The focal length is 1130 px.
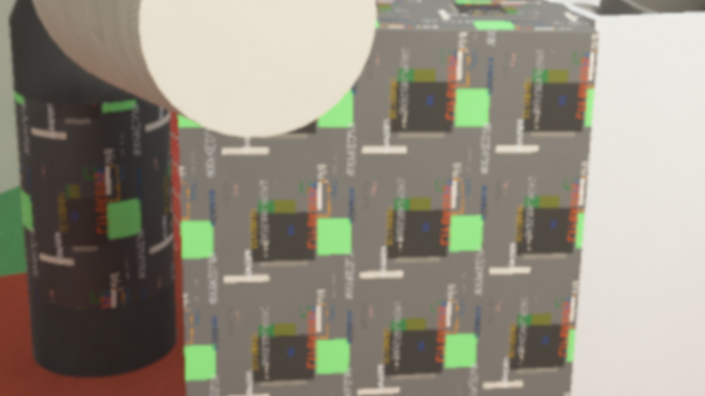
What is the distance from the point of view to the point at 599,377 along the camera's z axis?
52.6 centimetres

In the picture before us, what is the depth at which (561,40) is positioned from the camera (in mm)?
422

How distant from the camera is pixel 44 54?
1.878 ft

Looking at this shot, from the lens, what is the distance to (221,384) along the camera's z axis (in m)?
0.463

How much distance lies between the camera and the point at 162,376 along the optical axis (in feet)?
2.073

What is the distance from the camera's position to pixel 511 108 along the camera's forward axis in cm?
43.0

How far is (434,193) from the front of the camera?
440 millimetres

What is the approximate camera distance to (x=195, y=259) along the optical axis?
444mm

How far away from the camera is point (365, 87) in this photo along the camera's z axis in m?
0.424
